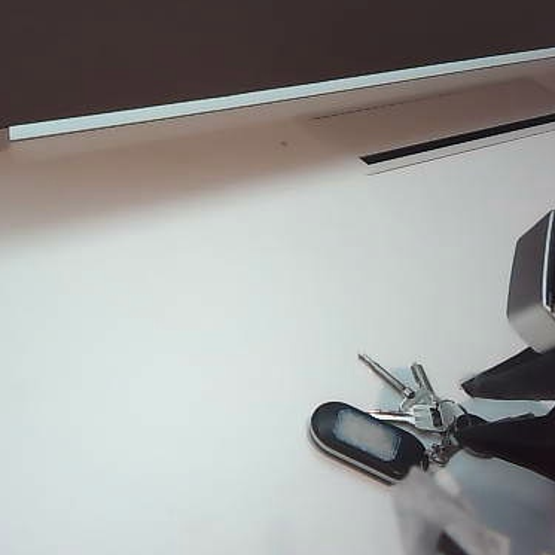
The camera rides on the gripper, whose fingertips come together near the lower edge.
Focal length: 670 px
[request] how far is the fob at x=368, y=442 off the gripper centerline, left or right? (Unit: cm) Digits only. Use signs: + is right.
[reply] +10
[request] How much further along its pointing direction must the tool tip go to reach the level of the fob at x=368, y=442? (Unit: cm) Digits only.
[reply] 23
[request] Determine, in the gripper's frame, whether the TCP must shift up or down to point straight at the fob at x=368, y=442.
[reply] down
